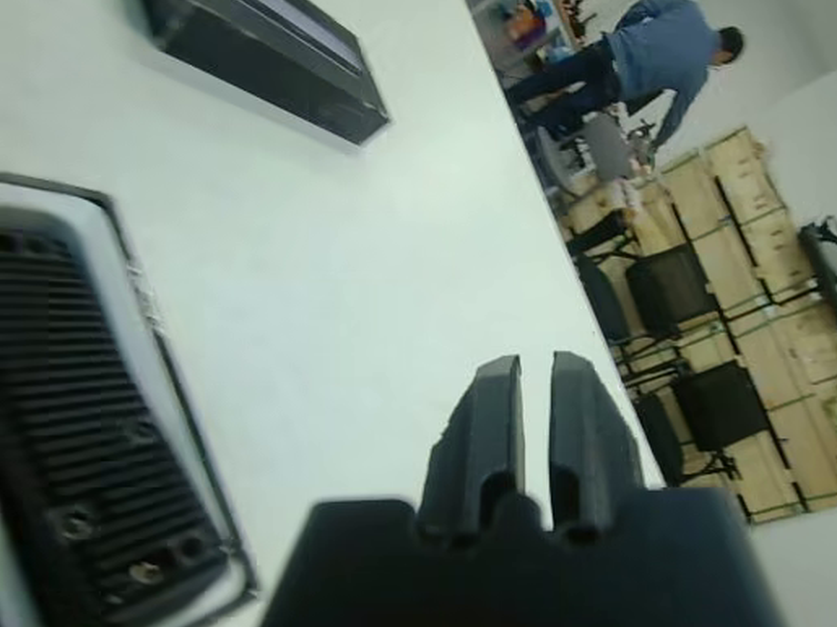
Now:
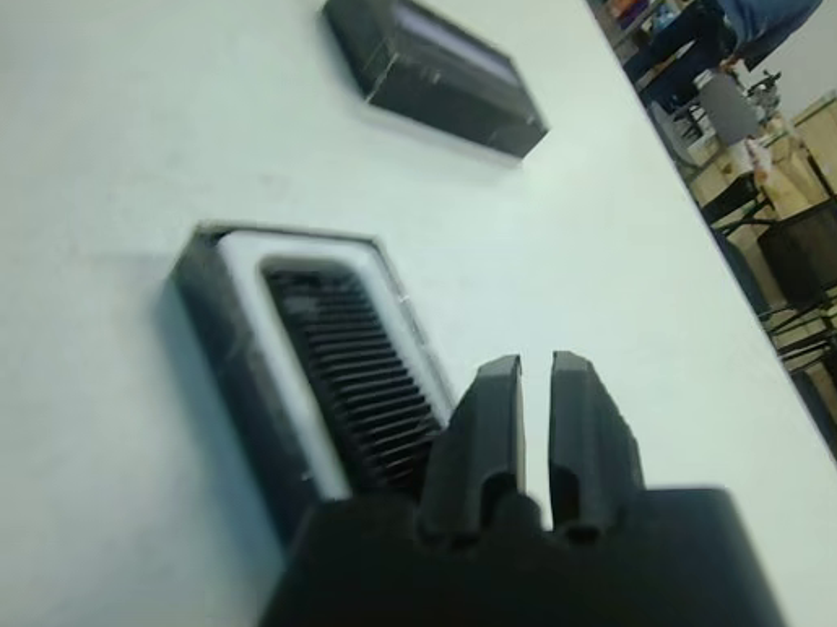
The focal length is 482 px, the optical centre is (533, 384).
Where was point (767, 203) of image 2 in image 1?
[634, 240]
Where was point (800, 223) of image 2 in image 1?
[660, 261]
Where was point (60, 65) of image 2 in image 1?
out of view
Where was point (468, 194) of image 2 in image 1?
[283, 169]
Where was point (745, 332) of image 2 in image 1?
[592, 349]
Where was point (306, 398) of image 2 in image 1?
out of view
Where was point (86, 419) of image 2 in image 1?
out of view
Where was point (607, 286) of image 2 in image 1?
[446, 291]
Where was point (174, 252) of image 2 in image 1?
out of view
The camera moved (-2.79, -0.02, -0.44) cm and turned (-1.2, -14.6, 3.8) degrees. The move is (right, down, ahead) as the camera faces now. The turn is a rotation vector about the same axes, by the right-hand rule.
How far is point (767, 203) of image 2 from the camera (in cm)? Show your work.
Match in image 1: (634, 240)
Lens distortion: small
Corrected for the turn = (634, 240) rotated by (1.2, 14.6, -3.8) degrees = (762, 204)
Shift in x = 762 - 767 = -5 px, too small to triangulate
Depth by eye ≈ 233.9 cm
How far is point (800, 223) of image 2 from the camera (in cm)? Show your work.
Match in image 1: (660, 261)
Lens distortion: small
Corrected for the turn = (660, 261) rotated by (1.2, 14.6, -3.8) degrees = (795, 223)
Shift in x = 795 - 800 = -5 px, too small to triangulate
Depth by eye ≈ 238.4 cm
